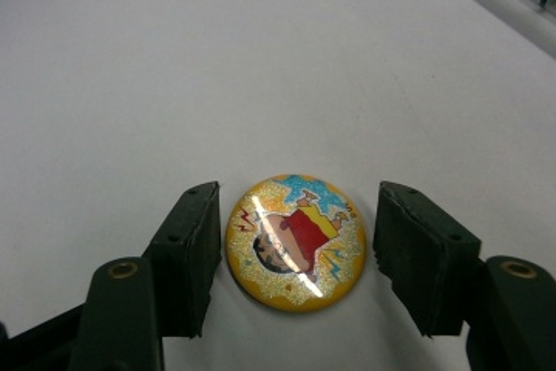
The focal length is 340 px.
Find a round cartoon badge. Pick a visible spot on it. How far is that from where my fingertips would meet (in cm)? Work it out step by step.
Where the fingertips would meet: pixel (296, 204), depth ~ 11.2 cm
Round cartoon badge: pixel (295, 235), depth ~ 10.5 cm
Ahead = object depth - fingertip depth = 10.5 - 11.2 = -0.7 cm
Right of the fingertips ~ -0.1 cm
Down from the fingertips ~ 0.9 cm
Total distance = sqrt(ahead**2 + right**2 + down**2) = sqrt((-0.7)**2 + (-0.1)**2 + 0.9**2) = 1.1 cm
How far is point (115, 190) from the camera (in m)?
0.118
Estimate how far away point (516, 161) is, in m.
0.121
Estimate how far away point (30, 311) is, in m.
0.102
